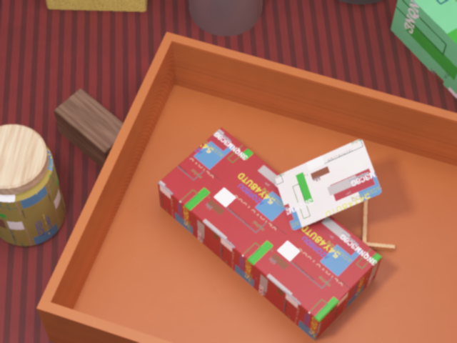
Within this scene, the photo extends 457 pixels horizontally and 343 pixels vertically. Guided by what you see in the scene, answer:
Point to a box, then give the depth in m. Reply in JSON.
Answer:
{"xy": [263, 235], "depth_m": 0.881}

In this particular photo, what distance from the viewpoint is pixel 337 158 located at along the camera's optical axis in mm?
884

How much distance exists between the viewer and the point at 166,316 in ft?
2.922

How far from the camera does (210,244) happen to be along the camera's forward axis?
0.913 metres

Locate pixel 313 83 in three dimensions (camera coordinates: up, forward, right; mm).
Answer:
(82, 936, 80)

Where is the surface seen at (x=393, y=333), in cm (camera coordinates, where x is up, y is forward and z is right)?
(-14.3, 88.5, 14.5)

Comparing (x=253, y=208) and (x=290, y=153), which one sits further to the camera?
(x=290, y=153)

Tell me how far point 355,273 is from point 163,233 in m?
0.185

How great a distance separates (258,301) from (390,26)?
13.64 inches

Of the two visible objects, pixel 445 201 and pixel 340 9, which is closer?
pixel 445 201

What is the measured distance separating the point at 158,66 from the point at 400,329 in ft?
1.072

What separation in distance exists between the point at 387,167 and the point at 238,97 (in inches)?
6.39

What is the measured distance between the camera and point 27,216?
874mm

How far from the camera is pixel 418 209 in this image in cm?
94.8

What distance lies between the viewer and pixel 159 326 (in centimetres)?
88.5

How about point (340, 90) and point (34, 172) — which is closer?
point (34, 172)

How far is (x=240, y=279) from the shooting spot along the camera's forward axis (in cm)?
90.9

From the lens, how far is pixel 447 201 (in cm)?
95.3
